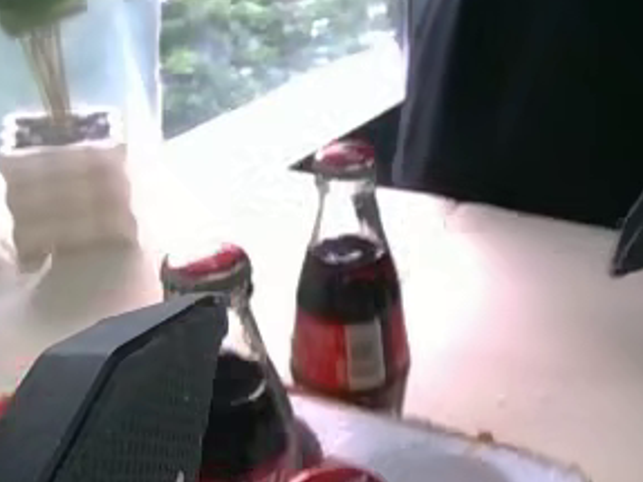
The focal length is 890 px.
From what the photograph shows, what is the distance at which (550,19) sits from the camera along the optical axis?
70.5 centimetres

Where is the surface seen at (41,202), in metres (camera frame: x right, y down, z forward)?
(-0.192, -0.026, 0.645)

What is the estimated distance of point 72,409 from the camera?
0.073m

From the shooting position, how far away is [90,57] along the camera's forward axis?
65.1 centimetres

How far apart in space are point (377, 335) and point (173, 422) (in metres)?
0.319

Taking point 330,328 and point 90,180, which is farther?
point 90,180

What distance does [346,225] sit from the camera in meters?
0.400

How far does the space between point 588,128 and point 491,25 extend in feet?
0.397

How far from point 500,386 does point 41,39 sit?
0.389 meters

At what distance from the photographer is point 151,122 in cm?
70.0

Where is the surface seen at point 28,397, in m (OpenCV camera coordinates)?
(-0.024, 0.013, 0.075)

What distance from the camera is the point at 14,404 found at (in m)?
0.075

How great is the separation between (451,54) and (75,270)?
1.196 ft

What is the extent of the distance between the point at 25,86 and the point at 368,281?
14.58 inches

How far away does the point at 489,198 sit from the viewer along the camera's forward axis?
2.605 ft

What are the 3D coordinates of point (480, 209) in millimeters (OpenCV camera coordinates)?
(133, -26, 723)

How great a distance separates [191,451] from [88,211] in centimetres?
58.9

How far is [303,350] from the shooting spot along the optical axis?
42.2 cm

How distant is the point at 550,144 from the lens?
743mm
